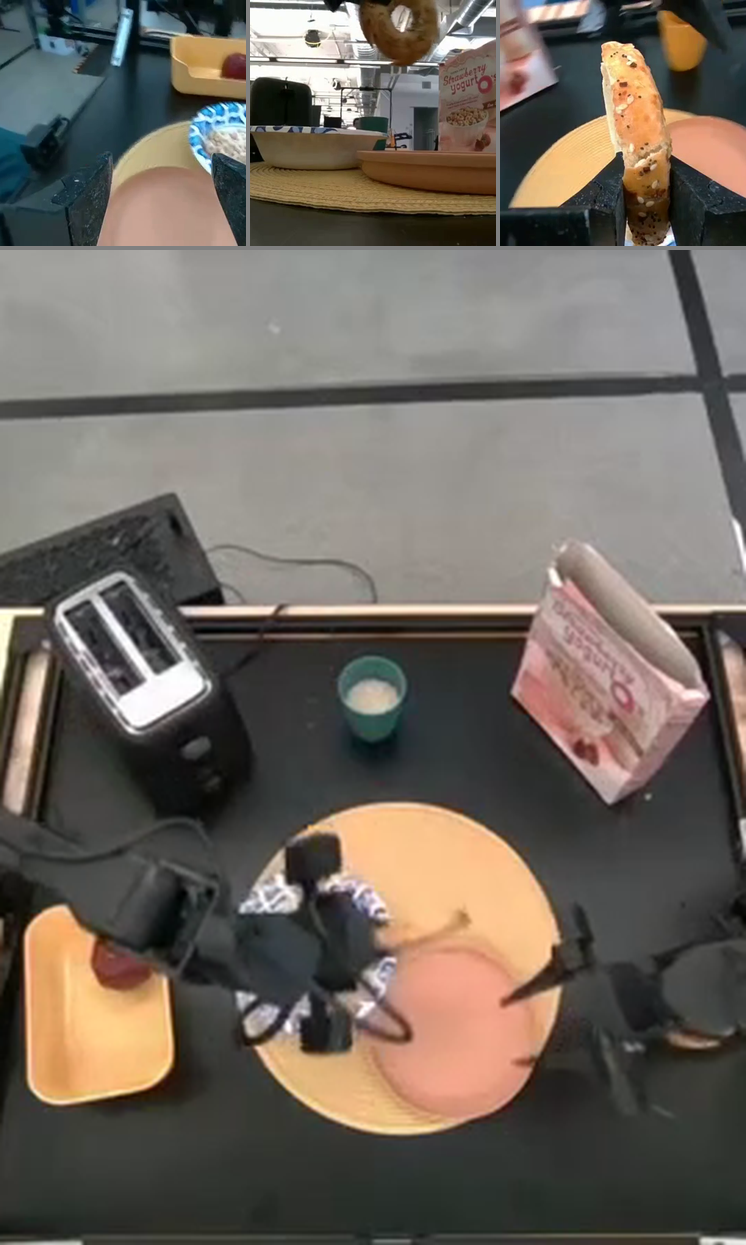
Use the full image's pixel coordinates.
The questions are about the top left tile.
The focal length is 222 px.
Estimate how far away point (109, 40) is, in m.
0.657
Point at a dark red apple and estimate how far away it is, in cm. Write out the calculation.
Position in the image: (237, 66)
Edges: (236, 78), (239, 53)
Size in the image = √((239 - 236)² + (78 - 53)²) = 25 px
True size ≈ 5.2 cm
Depth = focal length · true size / size in the image = 222 · 5.2 / 25 = 46.2 cm
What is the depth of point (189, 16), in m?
0.580
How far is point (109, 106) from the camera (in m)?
0.445
